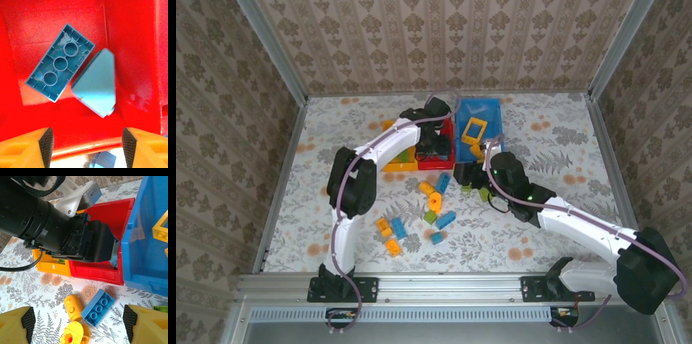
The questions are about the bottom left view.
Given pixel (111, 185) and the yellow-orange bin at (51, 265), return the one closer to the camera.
yellow-orange bin at (51, 265)
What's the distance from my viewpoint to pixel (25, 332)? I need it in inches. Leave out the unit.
3
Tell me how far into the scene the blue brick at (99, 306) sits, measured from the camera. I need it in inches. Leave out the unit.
10
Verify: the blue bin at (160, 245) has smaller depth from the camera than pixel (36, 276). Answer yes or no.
yes
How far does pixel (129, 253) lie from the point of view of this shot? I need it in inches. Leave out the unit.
8
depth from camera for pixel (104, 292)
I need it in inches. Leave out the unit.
10
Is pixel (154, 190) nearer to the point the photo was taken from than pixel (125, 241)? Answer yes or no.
no
